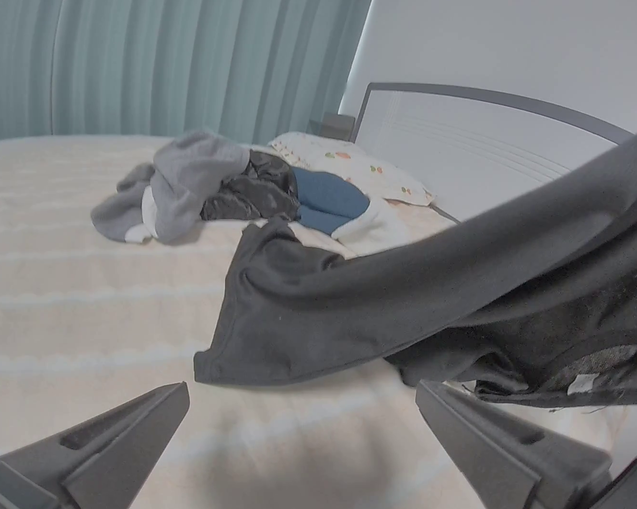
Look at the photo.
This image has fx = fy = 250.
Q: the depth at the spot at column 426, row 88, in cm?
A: 83.4 centimetres
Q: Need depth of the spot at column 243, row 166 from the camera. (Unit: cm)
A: 39.0 centimetres
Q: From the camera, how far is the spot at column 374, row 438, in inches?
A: 6.1 inches
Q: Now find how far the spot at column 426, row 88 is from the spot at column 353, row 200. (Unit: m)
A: 0.804 metres
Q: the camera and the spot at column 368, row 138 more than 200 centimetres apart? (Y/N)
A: N
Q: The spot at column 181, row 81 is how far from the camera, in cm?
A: 105.0 centimetres
